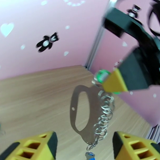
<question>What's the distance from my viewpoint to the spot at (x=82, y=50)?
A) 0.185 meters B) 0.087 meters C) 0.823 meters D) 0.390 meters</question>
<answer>C) 0.823 meters</answer>
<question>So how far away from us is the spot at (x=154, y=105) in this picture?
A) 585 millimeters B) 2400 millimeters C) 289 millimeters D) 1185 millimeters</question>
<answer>A) 585 millimeters</answer>
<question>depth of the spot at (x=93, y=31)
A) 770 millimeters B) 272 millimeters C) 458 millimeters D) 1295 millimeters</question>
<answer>A) 770 millimeters</answer>
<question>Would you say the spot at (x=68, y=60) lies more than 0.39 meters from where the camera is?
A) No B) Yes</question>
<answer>B) Yes</answer>
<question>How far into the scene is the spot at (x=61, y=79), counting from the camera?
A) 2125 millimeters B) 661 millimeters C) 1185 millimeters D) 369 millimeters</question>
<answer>B) 661 millimeters</answer>
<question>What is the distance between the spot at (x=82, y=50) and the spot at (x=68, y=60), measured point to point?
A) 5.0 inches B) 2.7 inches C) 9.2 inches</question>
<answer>A) 5.0 inches</answer>
